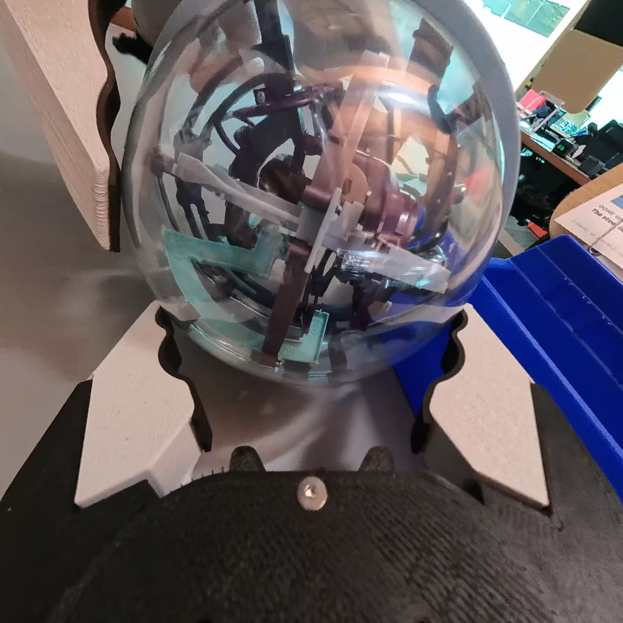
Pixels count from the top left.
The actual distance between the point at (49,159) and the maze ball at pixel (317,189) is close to 26.7 centimeters.
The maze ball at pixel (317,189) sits 6.4 centimeters from the camera.
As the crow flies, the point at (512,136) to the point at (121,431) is 13.3 centimeters.
